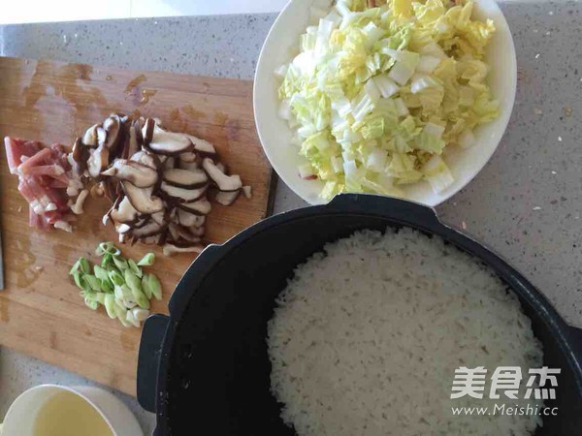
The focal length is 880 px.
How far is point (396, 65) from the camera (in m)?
0.653
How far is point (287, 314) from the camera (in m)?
0.720
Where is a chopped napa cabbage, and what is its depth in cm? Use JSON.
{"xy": [437, 174], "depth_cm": 67.6}
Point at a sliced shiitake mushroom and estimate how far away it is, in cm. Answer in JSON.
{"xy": [133, 172], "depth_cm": 76.4}
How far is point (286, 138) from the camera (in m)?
0.727
